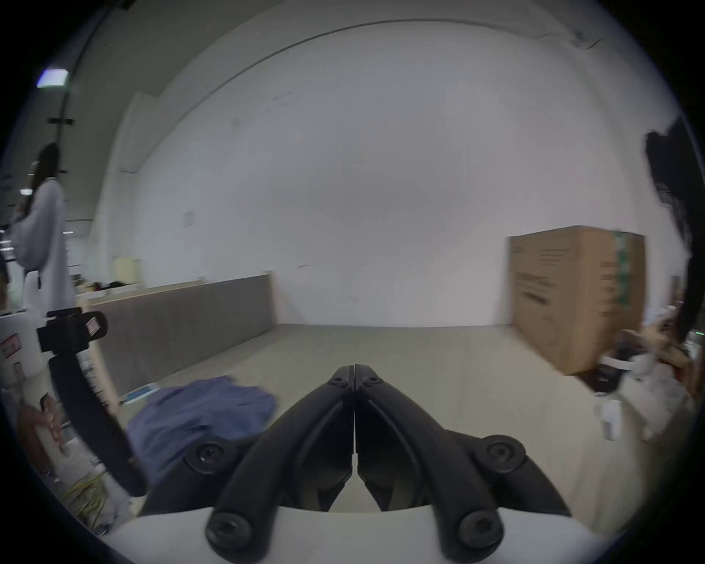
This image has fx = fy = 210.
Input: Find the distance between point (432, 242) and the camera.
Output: About 107.8 centimeters from the camera.
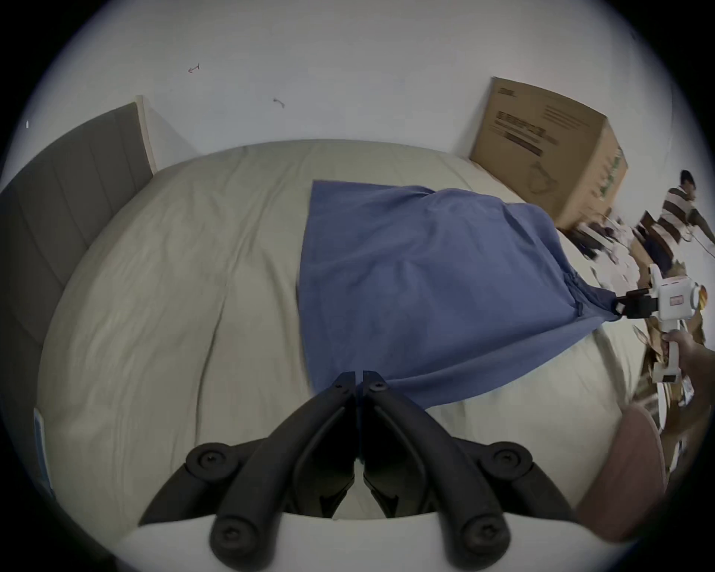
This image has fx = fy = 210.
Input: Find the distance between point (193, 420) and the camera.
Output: About 12.4 centimeters from the camera.
